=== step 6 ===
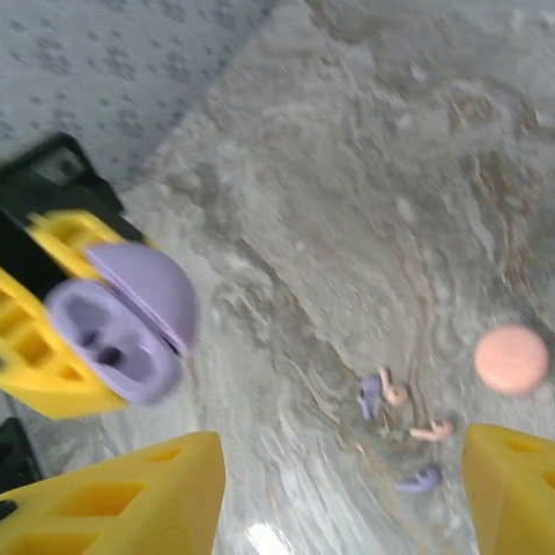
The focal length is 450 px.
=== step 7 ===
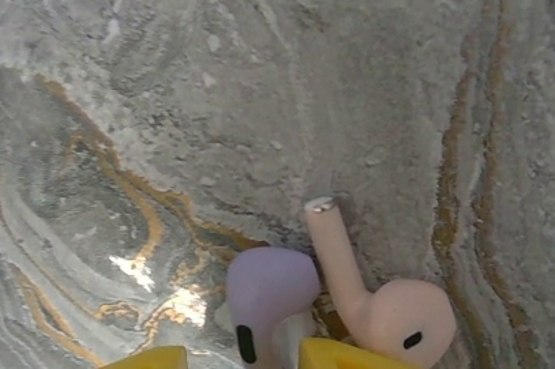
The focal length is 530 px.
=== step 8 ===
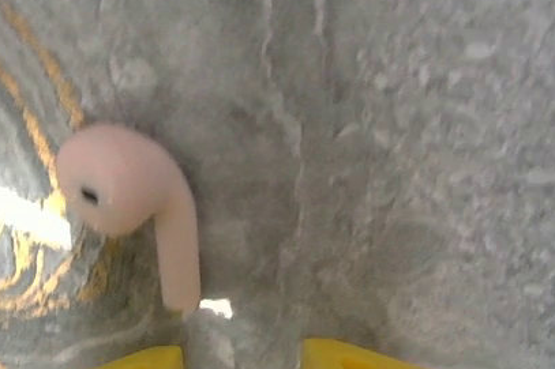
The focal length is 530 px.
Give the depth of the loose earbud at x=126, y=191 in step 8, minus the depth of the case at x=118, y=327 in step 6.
-69 mm
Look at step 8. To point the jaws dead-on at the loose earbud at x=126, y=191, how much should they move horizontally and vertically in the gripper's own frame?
Left 16 mm, up 37 mm
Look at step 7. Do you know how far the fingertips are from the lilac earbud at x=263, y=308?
Around 12 mm
